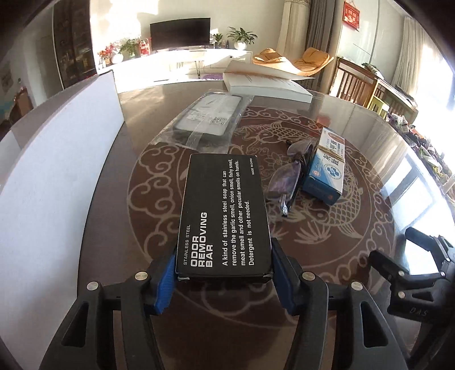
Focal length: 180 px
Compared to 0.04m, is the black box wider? Yep.
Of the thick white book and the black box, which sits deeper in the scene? The thick white book.
